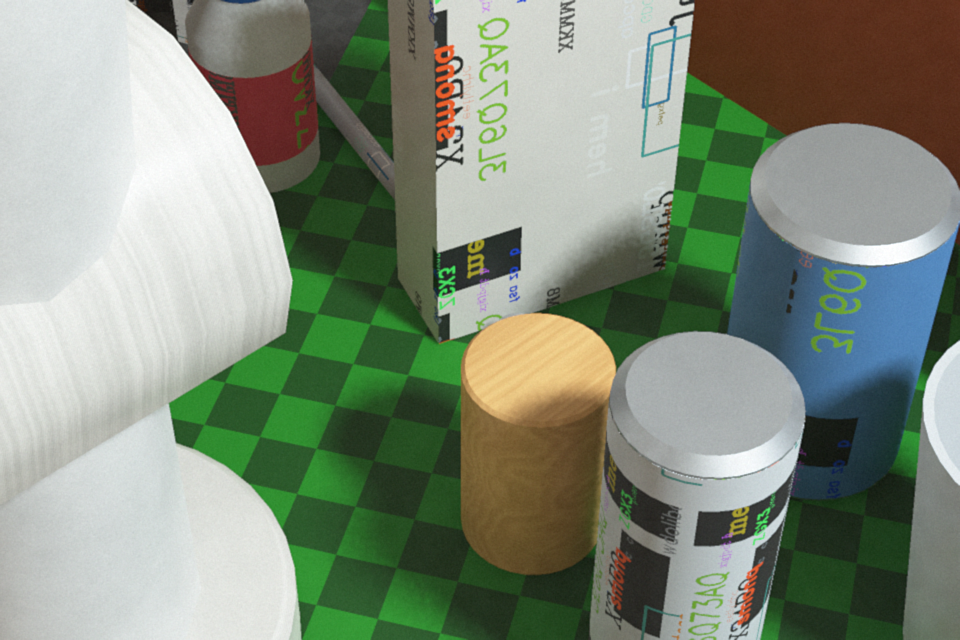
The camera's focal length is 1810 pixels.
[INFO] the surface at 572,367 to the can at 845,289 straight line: 8.8 centimetres
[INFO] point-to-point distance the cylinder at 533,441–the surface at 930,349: 20.0 centimetres
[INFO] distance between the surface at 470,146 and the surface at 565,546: 14.0 centimetres
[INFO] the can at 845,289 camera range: 55.5 centimetres
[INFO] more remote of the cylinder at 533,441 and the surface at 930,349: The surface at 930,349
